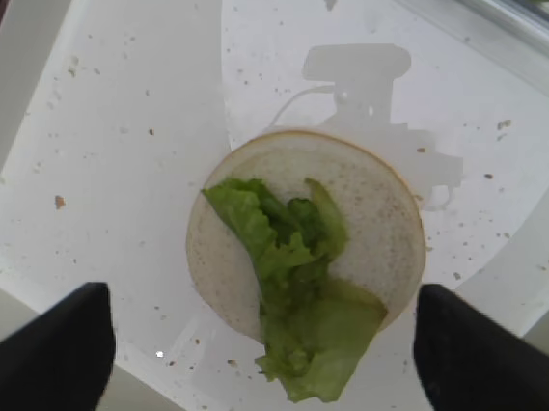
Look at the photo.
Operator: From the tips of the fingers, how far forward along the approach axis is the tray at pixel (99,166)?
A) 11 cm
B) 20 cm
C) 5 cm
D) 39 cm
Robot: A
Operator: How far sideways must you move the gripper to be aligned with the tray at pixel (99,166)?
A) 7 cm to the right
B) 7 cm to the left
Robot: B
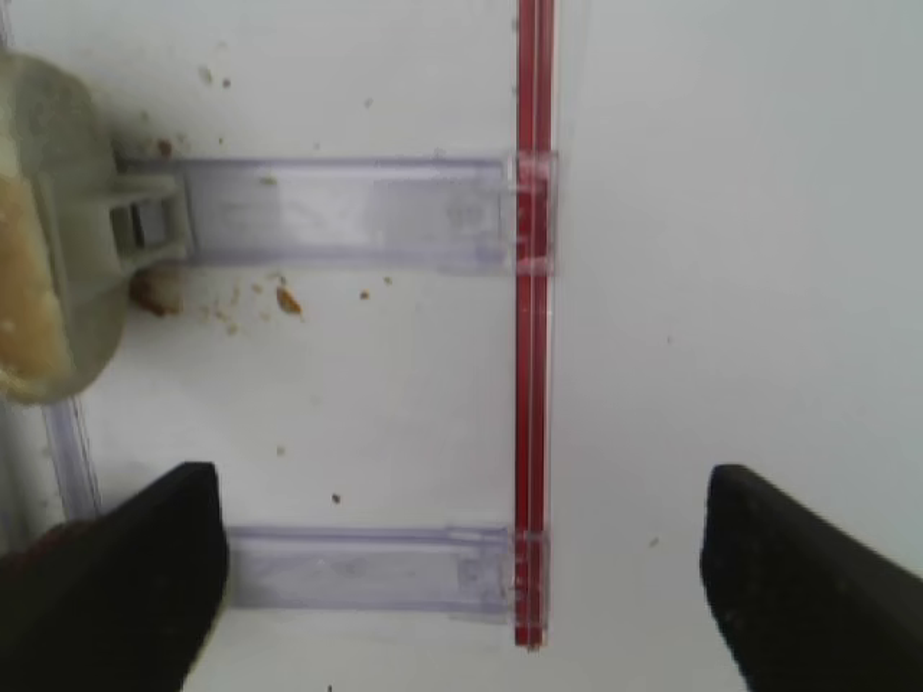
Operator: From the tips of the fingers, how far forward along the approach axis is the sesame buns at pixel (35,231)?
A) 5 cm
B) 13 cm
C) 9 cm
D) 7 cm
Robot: A
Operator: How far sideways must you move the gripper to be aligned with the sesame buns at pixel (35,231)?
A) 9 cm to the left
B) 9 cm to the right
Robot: A
